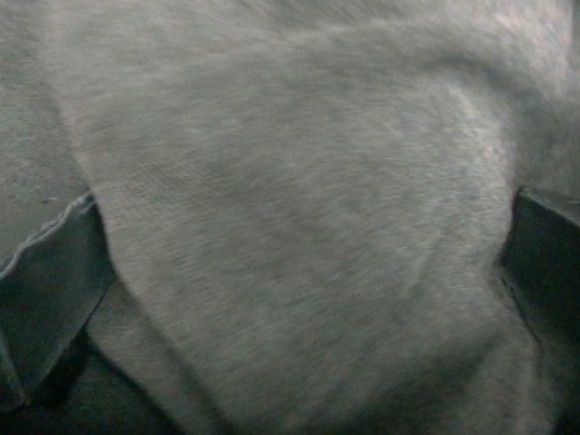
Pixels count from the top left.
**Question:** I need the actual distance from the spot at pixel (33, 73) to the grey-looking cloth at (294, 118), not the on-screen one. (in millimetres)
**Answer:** 66 mm

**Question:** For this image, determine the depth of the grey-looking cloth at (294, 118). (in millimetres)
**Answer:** 90 mm

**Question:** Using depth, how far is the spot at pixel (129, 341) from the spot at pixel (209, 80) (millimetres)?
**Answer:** 64 mm

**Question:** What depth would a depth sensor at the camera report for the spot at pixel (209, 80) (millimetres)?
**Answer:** 89 mm

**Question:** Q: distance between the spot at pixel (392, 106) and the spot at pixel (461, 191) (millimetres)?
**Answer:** 25 mm

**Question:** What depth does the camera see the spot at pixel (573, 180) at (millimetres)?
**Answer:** 103 mm

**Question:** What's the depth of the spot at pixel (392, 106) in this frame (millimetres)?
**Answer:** 92 mm

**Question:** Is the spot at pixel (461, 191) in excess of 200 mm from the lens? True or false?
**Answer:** False

